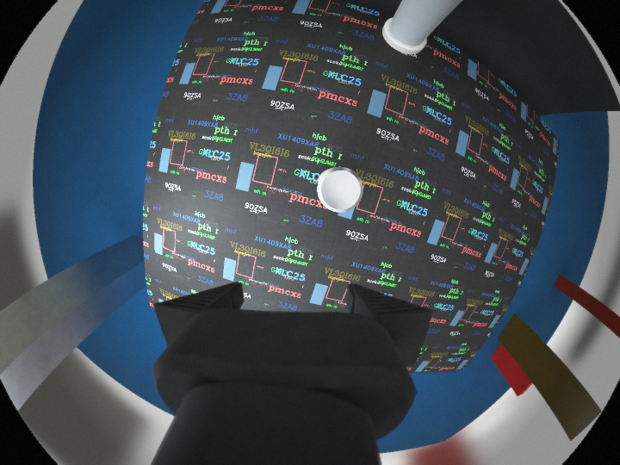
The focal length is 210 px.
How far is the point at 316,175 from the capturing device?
0.361 metres

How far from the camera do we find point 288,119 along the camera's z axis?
33.4cm

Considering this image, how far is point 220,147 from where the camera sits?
0.351 metres

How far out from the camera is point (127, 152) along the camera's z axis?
109.9 cm

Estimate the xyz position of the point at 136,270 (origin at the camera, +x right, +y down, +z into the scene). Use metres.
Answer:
(-1.061, 0.234, 0.988)

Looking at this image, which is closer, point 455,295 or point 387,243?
point 387,243

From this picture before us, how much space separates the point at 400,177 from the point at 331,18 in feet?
1.160

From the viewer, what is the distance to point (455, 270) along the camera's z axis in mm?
403

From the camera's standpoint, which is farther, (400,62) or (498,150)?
(498,150)

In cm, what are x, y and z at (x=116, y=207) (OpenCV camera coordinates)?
(-157.1, -20.6, 122.2)

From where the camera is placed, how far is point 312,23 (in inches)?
10.69

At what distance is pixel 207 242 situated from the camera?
0.405 metres

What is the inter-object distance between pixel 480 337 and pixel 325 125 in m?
0.740

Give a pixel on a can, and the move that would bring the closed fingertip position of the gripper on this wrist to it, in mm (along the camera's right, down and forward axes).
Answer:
[339,189], offset (44, -90, 98)

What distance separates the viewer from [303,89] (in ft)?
1.039

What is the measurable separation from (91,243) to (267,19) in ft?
7.978

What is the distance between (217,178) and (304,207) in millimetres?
175

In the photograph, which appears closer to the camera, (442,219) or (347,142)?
(347,142)
